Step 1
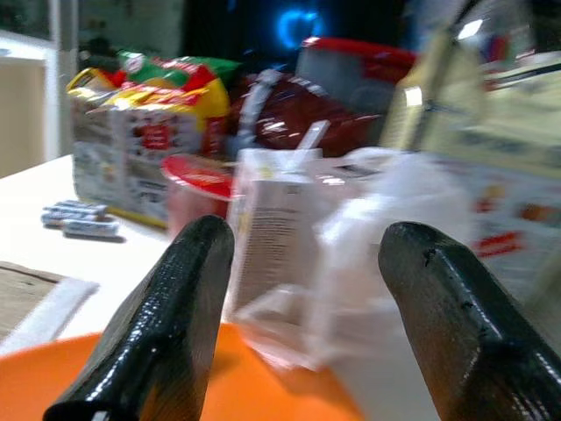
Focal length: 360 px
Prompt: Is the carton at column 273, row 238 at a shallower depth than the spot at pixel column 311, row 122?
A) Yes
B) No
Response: A

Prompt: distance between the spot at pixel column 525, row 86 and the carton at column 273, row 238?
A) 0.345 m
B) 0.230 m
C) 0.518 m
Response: B

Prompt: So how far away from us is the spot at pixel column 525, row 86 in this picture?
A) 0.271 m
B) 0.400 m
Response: A

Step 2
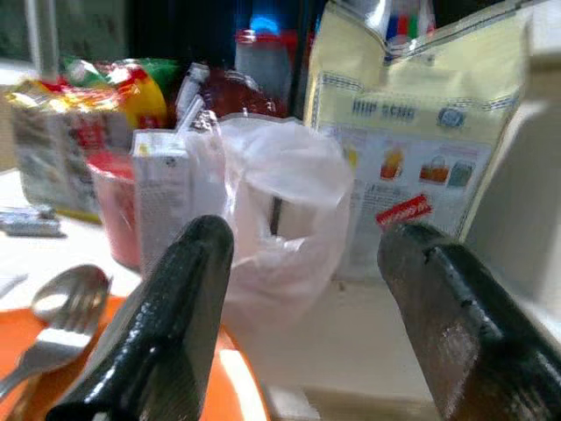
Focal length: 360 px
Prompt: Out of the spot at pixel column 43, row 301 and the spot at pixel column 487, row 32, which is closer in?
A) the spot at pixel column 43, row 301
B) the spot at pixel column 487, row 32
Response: A

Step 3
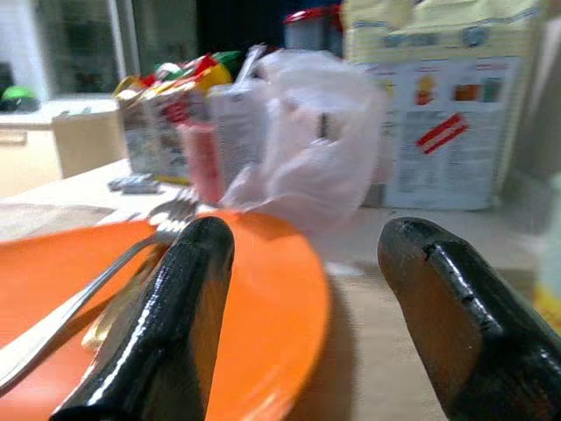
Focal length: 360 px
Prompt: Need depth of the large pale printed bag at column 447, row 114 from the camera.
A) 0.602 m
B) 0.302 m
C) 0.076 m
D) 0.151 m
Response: B

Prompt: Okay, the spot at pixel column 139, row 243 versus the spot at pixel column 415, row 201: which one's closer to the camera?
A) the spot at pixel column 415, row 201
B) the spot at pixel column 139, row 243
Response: B

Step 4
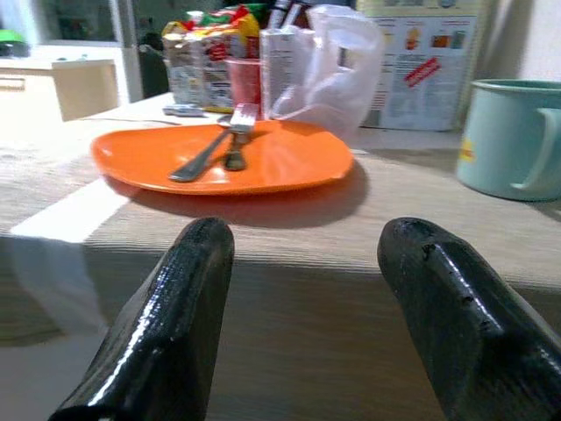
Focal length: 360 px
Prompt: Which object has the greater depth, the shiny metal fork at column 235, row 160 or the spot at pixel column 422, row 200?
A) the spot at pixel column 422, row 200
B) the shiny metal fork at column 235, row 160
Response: B

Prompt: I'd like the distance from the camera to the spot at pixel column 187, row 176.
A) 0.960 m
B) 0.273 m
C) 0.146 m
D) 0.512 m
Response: B

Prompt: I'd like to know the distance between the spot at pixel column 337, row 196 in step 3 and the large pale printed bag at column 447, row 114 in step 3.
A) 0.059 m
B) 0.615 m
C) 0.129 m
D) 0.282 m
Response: C

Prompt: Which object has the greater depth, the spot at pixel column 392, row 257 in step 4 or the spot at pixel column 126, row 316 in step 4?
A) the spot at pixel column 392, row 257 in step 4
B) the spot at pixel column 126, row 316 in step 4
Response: A

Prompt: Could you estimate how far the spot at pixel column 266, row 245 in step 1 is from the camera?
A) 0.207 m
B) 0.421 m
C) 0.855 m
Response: A

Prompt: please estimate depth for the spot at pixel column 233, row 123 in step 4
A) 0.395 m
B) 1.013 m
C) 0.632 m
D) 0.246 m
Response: A

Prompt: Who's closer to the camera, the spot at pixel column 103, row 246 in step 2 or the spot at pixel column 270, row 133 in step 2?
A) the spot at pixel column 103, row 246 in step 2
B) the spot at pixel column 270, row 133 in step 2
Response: B

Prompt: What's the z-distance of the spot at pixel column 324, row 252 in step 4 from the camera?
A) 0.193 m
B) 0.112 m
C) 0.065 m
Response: A

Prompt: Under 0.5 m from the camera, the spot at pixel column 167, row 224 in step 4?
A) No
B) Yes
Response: B

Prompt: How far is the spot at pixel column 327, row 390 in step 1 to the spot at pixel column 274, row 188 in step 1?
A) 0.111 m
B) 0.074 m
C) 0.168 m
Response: A

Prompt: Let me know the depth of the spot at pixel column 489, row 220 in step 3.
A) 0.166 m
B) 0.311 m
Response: B

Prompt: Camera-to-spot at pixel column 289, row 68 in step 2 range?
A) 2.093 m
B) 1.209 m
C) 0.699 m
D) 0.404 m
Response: D

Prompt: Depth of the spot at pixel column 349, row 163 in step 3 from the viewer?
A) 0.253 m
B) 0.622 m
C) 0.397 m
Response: A

